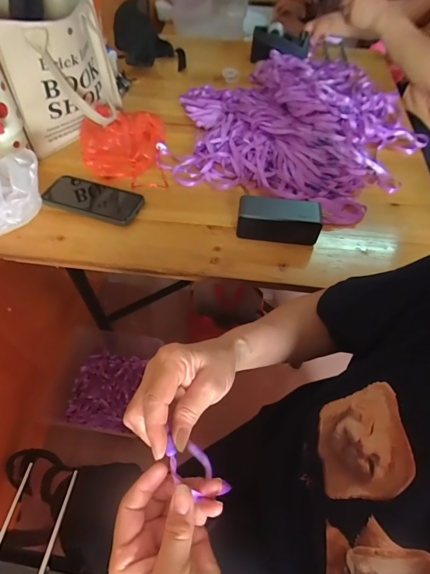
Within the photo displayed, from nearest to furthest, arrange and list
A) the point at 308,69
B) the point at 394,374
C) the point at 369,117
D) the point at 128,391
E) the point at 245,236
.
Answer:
the point at 394,374, the point at 245,236, the point at 369,117, the point at 308,69, the point at 128,391

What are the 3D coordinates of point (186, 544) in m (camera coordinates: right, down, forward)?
(-0.020, 0.184, 0.245)

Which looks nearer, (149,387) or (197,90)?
(149,387)

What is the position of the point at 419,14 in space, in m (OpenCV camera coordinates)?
(0.619, -0.827, 1.038)

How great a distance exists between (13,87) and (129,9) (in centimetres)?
48.0

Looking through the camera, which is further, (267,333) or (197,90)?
(197,90)

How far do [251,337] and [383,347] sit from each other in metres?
0.23

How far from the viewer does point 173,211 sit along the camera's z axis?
59.8 cm

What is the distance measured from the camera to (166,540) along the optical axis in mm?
245

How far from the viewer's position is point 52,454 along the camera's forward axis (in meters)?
0.91

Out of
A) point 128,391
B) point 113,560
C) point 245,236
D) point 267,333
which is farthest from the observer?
point 128,391

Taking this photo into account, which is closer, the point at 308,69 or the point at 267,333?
the point at 267,333

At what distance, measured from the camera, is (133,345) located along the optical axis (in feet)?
3.80

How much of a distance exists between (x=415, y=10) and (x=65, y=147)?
110.3 centimetres

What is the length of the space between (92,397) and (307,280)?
0.85m

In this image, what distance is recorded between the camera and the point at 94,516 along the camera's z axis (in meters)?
0.67

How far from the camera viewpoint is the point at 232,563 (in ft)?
1.44

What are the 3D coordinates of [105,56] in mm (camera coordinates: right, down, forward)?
(-210, -442, 656)

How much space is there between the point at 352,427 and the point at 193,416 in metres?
0.14

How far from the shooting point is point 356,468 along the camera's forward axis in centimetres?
28.8

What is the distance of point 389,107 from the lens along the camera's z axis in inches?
31.77

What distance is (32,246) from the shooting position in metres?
0.55

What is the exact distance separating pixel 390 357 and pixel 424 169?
0.43 metres
